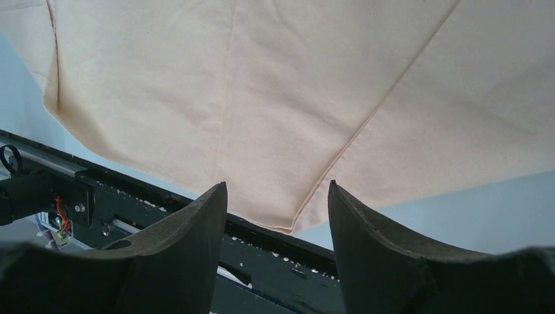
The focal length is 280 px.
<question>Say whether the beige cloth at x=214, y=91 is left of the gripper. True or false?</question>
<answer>True</answer>
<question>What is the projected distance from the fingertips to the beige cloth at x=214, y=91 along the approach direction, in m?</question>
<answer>Looks like 0.165m.</answer>
